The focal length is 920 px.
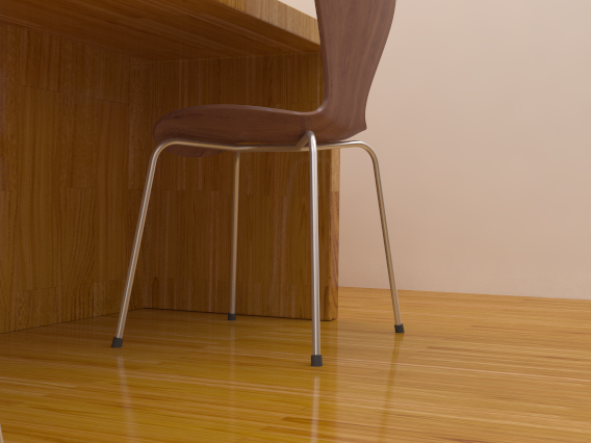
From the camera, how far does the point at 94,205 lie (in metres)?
1.91

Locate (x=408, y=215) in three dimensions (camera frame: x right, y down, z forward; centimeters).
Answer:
(32, -2, 263)

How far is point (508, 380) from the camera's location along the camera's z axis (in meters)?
1.29

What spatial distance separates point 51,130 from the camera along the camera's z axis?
5.83 ft

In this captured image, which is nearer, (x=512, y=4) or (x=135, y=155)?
(x=135, y=155)

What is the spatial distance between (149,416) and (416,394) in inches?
13.8

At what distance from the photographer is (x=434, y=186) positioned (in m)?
2.59

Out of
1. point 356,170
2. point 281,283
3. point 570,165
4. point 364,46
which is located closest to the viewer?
point 364,46

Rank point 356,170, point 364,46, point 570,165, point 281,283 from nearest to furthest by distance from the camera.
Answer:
1. point 364,46
2. point 281,283
3. point 570,165
4. point 356,170

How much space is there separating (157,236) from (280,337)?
52 cm

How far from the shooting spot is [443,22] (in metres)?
2.58

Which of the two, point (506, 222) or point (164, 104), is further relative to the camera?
point (506, 222)

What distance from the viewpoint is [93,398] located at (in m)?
1.13

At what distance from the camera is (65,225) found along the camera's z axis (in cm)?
182

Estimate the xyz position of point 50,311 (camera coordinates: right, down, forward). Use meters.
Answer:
(-0.47, 0.17, 1.79)

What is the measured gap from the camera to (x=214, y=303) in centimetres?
201

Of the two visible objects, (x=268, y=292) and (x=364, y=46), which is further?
(x=268, y=292)

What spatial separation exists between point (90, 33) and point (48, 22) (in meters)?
0.12

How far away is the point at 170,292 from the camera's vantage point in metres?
2.06

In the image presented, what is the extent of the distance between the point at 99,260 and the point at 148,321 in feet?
0.59

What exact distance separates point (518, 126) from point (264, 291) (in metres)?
0.95

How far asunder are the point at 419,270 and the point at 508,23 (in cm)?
73

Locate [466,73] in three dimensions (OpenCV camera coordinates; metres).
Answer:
(0.47, -0.41, 2.55)
